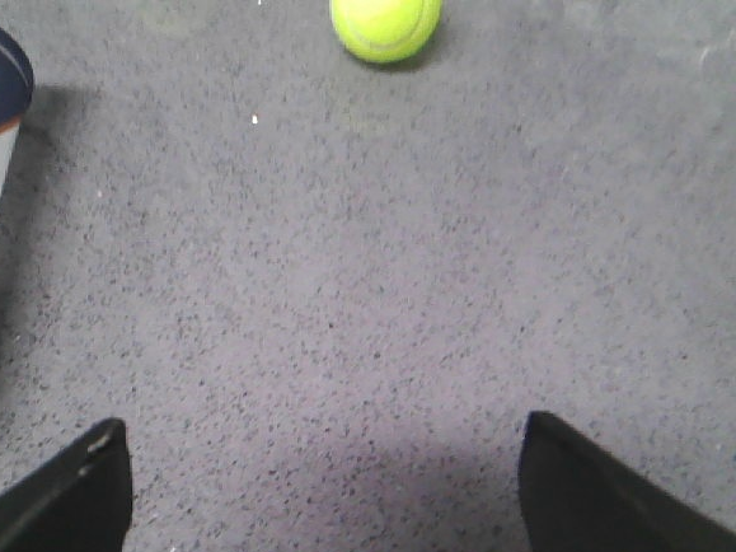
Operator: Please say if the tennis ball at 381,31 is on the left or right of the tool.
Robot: Right
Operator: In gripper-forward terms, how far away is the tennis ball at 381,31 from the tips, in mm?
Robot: Approximately 301 mm
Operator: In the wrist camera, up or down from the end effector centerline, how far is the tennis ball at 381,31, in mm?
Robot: Up by 84 mm
